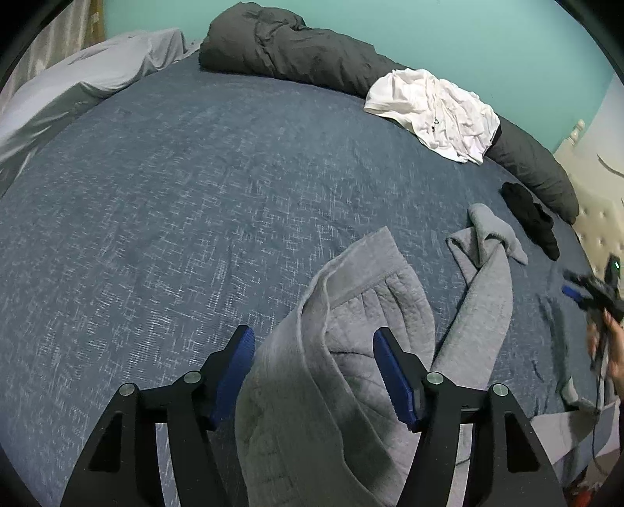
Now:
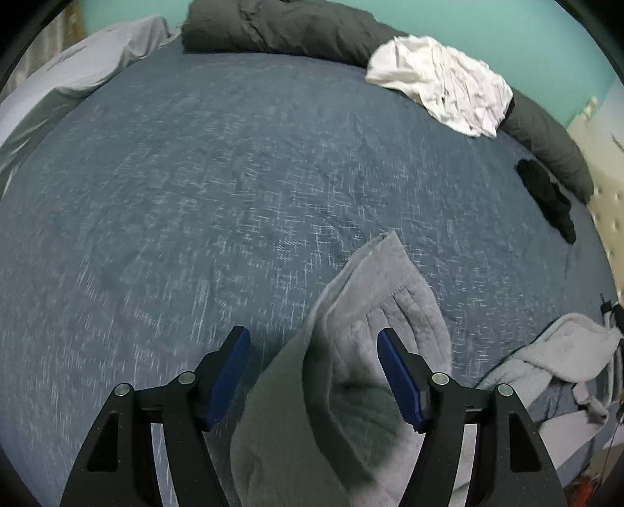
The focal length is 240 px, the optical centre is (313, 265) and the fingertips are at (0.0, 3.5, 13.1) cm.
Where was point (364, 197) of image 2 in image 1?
[359, 207]
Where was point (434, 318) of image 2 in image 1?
[420, 300]
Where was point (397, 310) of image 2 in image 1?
[388, 292]
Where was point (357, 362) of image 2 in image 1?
[355, 334]
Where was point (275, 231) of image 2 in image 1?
[285, 227]
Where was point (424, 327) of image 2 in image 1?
[411, 307]
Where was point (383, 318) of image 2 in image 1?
[375, 298]
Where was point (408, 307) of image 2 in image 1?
[397, 289]
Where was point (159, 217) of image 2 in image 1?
[183, 208]
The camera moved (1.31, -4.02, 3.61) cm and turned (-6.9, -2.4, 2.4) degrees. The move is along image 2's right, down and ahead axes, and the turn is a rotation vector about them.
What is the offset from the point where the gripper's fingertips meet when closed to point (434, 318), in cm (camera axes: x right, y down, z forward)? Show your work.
Same point in image 1: (420, 300)
Lens distortion: too large to triangulate
Depth by eye ≈ 18.5 cm
Right of the camera ≈ 10.5 cm
Down from the camera ≈ 4.6 cm
Offset = (right, down, depth) − fingertips = (10.5, 4.6, 18.5) − (0.0, 3.5, 13.1) = (10.5, 1.1, 5.4) cm
Between the fingers? no
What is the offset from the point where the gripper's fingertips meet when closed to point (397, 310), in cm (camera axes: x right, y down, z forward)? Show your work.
Same point in image 1: (388, 292)
Lens distortion: small
With the camera's turn undone = (388, 292) rotated by (6.9, 2.4, -2.4) degrees = (399, 260)
Parallax in y = 260 − 310 = -50 px
Pixels from centre = 260 − 265 = -5 px
Depth = (focal length × move down − pixels from centre × move ahead) ÷ parallax = (240 × (-4.02) − (-5) × 3.61) ÷ (-50) = (-964.8 − (-18.05)) ÷ (-50) = -946.75 ÷ (-50) = 18.9 cm
Right of the camera ≈ 7.1 cm
Down from the camera ≈ 3.7 cm
Offset = (right, down, depth) − fingertips = (7.1, 3.7, 18.9) − (0.0, 3.5, 13.1) = (7.1, 0.2, 5.8) cm
Between the fingers? no
